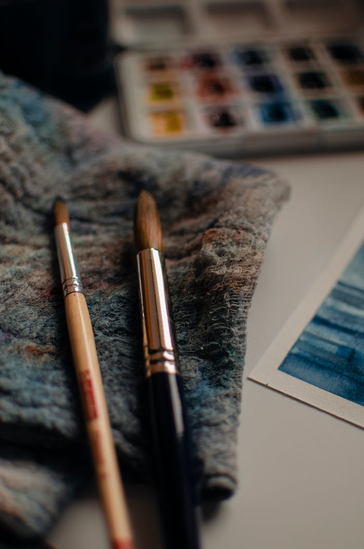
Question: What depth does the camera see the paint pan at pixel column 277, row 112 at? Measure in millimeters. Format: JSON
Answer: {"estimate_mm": 312}

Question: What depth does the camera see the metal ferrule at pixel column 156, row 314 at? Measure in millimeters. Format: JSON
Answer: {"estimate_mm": 214}

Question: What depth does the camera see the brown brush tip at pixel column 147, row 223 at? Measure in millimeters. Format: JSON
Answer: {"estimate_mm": 239}

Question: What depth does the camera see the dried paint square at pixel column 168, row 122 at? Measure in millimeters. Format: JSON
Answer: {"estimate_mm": 309}

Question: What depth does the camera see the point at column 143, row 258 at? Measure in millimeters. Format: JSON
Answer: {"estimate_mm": 228}

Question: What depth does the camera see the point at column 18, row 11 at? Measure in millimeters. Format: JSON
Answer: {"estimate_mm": 278}

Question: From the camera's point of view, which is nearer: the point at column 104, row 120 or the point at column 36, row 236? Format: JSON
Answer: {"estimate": "point at column 36, row 236"}

